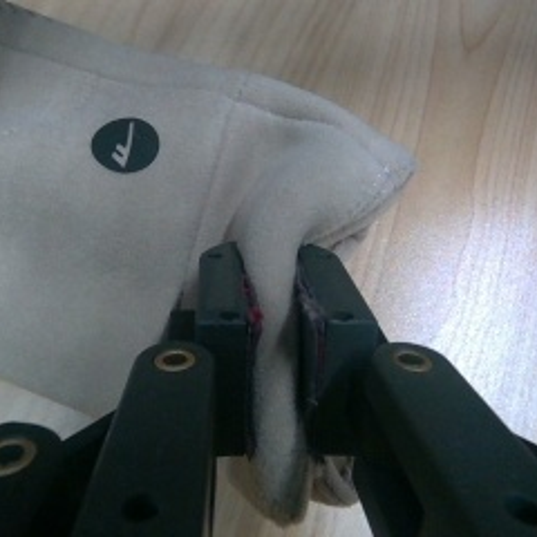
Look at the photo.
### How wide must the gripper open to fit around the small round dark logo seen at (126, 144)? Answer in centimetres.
1.9 cm

